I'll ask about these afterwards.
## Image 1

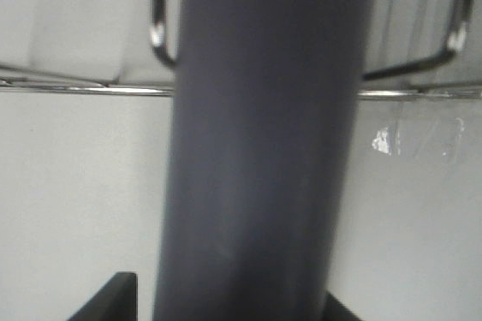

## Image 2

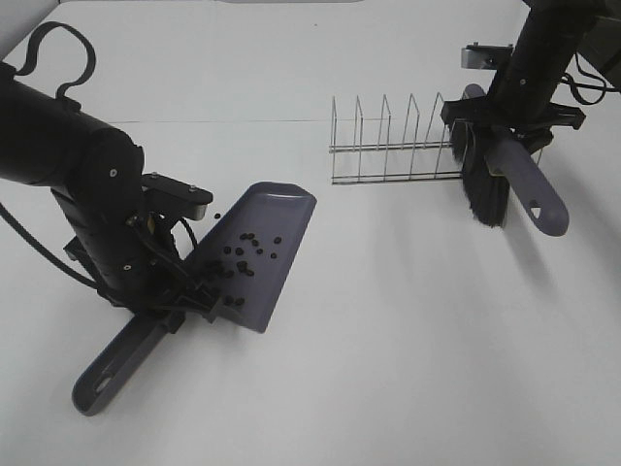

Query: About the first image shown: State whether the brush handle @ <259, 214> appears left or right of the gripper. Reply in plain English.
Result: Right, I think.
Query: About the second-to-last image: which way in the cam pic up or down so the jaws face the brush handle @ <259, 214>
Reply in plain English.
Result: Shift up.
